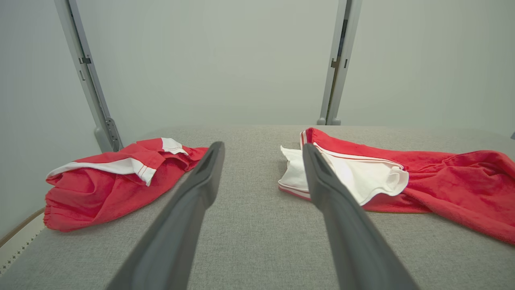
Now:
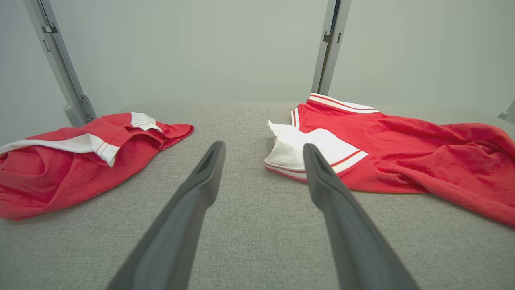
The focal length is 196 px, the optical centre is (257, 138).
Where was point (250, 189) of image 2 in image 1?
[265, 208]
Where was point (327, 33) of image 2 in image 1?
[334, 59]
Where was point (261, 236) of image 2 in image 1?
[276, 249]
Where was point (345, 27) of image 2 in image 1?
[351, 53]
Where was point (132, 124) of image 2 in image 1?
[164, 148]
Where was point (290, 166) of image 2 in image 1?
[301, 187]
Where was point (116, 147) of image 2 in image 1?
[153, 169]
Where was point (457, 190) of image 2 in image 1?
[458, 210]
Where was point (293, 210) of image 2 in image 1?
[304, 226]
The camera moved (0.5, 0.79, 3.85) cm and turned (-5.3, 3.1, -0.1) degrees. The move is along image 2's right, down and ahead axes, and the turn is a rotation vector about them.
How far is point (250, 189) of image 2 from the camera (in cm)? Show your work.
In image 1: (265, 208)
Lens distortion: small
Corrected for the turn = (265, 208) rotated by (5.3, -3.1, 0.1) degrees = (254, 188)
Parallax in x = 254 − 250 = 4 px, too small to triangulate
Depth by eye ≈ 24.8 cm
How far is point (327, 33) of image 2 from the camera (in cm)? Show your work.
In image 1: (334, 59)
Lens distortion: small
Corrected for the turn = (334, 59) rotated by (5.3, -3.1, 0.1) degrees = (325, 39)
Parallax in y = 39 − 33 = 6 px, too small to triangulate
Depth by eye ≈ 74.8 cm
